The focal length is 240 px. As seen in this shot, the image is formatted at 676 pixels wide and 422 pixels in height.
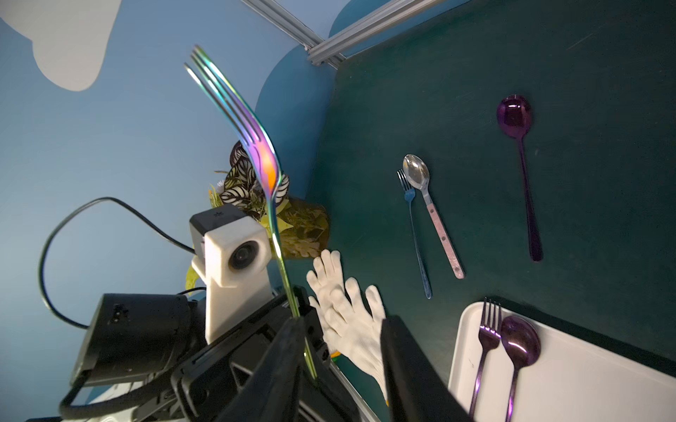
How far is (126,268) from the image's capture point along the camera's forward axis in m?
0.567

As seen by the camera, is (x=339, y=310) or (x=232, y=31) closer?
(x=339, y=310)

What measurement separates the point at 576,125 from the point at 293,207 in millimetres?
490

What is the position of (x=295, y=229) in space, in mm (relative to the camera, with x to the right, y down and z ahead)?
(-96, 59, 555)

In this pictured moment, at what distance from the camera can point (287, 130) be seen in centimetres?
70.2

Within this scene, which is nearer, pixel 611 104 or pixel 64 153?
pixel 611 104

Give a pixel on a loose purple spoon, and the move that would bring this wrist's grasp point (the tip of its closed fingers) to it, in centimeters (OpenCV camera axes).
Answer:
(526, 197), offset (24.3, -5.6, 21.5)

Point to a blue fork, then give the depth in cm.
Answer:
(414, 234), 42.4 cm

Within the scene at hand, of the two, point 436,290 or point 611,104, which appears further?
point 436,290

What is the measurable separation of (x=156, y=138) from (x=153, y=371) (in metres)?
0.521

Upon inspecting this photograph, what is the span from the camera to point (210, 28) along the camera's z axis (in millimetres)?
556

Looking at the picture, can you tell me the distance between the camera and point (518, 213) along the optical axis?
315mm

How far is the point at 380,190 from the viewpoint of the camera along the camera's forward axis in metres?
0.511

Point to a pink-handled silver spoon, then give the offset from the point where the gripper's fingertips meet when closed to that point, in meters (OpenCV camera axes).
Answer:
[435, 219], offset (0.157, -0.025, 0.296)

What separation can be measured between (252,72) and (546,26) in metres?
0.603

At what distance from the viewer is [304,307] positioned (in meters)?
0.162

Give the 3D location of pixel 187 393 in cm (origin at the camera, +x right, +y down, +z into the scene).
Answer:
(-8.1, 9.7, 12.8)

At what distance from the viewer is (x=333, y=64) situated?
2.434 feet

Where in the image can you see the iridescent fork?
[256,146]

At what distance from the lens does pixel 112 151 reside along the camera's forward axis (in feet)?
1.639

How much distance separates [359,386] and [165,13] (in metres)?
0.815
